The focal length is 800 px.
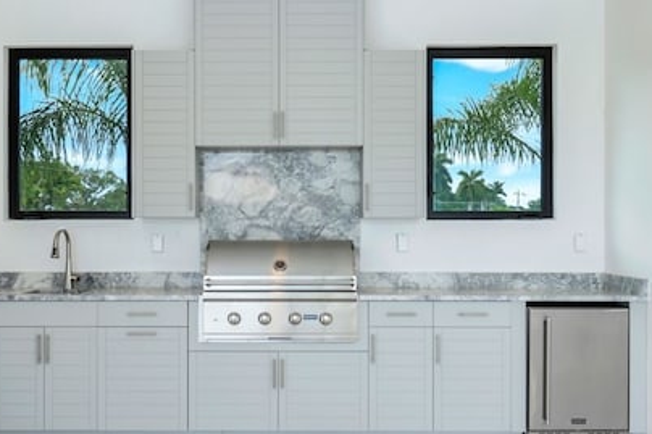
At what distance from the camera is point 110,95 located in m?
4.70

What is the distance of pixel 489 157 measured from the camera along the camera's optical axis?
15.7 feet

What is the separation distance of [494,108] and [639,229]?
1.09 meters

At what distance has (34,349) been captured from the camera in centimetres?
416

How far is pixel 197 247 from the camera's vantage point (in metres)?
4.71

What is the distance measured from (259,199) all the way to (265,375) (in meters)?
1.09

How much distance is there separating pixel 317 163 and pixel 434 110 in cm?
77

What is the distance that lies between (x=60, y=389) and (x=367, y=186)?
2011 mm

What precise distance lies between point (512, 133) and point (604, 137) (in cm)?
54

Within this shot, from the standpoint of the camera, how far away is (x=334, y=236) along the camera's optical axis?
15.6 feet

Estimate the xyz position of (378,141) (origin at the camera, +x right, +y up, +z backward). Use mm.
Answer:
(294, 427, -4526)

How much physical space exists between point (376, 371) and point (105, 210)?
6.09ft

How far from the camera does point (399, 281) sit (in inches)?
187

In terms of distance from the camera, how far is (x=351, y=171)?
188 inches

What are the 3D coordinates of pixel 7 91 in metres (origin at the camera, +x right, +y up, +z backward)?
(-1.89, 0.75, -4.66)

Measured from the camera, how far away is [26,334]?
4158 mm

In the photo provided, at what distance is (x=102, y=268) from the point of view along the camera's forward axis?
469 cm

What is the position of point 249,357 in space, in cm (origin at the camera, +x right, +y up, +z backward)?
(-41, -75, -421)
